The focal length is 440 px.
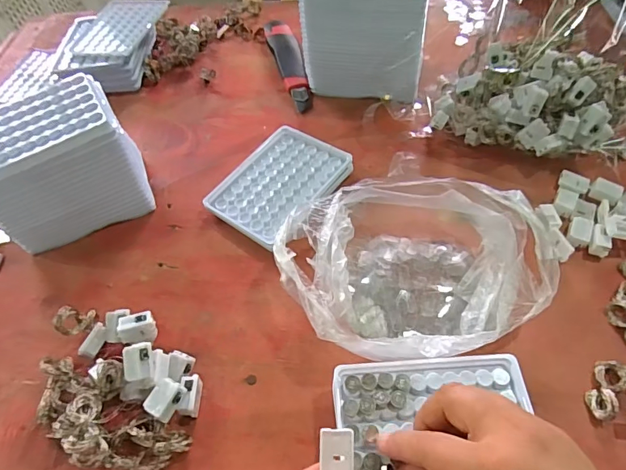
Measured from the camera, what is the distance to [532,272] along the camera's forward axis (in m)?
0.345

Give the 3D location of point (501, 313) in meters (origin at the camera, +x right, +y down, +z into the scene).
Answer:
(0.143, 0.059, 0.337)

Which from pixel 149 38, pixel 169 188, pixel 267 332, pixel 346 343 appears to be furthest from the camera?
pixel 149 38

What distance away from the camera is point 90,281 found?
16.39 inches

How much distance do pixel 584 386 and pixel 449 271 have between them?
131 millimetres

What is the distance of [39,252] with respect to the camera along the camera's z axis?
436mm

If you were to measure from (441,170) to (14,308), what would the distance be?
1.420ft

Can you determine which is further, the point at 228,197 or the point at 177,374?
the point at 228,197

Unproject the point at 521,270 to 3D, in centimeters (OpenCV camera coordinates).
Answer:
(16.4, 2.8, 34.9)

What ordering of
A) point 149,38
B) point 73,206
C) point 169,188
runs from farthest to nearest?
1. point 149,38
2. point 169,188
3. point 73,206

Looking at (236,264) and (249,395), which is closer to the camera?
(249,395)

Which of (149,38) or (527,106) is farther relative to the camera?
(149,38)

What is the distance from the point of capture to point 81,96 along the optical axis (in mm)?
404

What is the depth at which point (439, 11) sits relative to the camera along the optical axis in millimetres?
641

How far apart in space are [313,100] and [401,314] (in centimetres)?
28.9

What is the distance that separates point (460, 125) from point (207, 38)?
373mm

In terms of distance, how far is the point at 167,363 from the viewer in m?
0.343

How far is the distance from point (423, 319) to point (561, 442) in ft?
0.495

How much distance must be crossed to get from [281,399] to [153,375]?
0.098 meters

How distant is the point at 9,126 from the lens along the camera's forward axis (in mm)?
398

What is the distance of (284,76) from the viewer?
55.6 centimetres

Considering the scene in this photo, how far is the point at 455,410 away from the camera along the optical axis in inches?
9.90

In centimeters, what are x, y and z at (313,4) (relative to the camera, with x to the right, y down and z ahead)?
(0.1, -23.5, 45.5)
